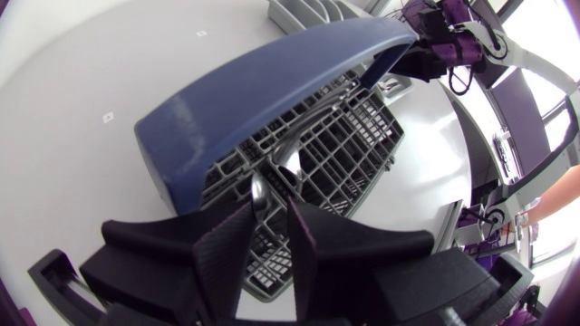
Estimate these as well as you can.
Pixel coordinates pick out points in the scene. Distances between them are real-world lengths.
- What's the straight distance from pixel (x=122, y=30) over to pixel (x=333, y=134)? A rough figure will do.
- about 18 in
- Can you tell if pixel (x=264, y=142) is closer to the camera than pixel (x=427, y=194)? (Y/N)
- Y
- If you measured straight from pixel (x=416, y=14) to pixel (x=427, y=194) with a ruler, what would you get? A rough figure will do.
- about 46 in
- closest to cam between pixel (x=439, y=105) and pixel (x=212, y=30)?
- pixel (x=212, y=30)
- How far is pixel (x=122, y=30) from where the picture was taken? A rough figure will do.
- about 11 in
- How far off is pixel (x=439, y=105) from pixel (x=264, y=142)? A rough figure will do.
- about 28 in
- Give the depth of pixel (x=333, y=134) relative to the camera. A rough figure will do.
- about 7 in
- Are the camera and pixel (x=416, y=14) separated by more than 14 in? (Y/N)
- Y
